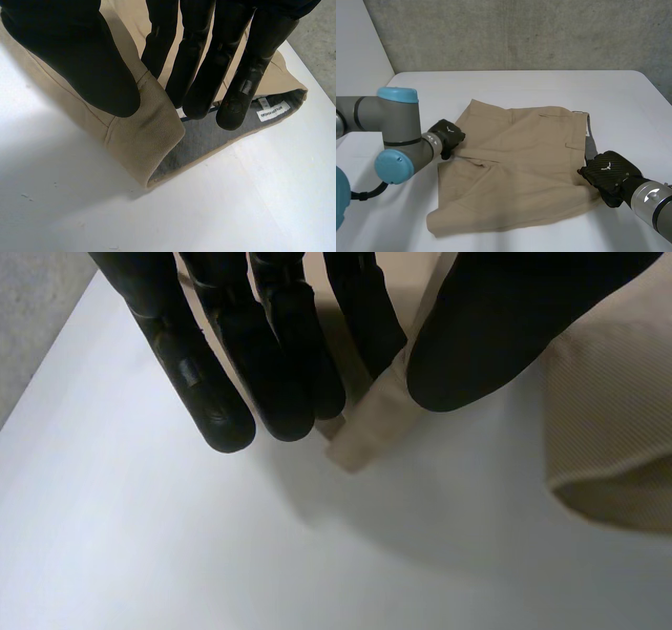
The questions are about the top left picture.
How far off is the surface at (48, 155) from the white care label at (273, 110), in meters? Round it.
0.33 m
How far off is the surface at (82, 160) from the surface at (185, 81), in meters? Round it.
0.09 m
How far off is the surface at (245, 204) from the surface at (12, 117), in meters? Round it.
0.22 m
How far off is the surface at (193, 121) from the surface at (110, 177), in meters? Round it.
0.11 m
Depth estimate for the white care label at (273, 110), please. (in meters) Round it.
0.34 m
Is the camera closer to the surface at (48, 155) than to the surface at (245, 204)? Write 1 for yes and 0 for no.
1
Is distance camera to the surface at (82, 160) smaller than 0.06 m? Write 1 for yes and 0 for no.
0
